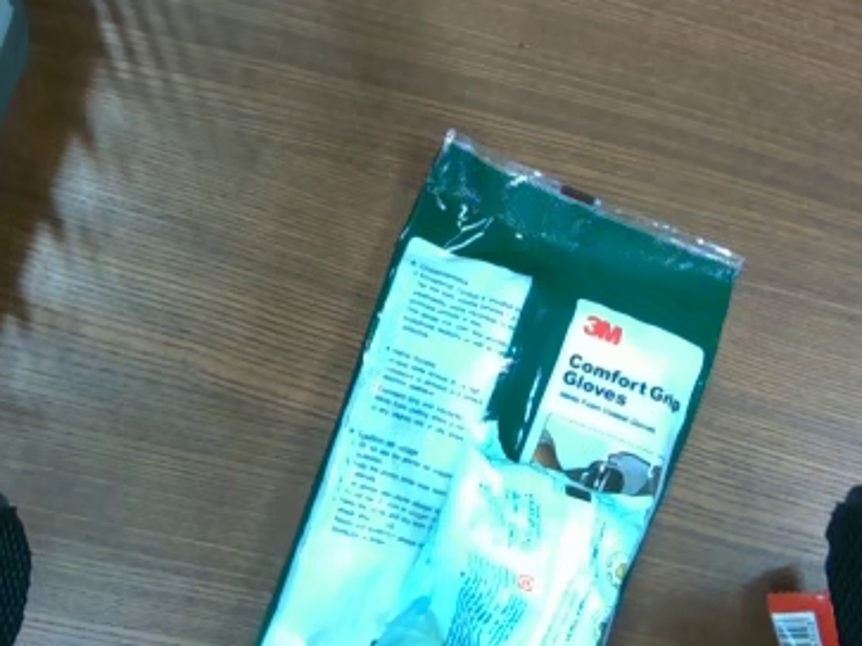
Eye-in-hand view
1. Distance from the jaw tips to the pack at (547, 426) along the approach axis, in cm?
16.9
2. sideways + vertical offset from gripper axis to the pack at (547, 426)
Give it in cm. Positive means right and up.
(4.5, -11.5)
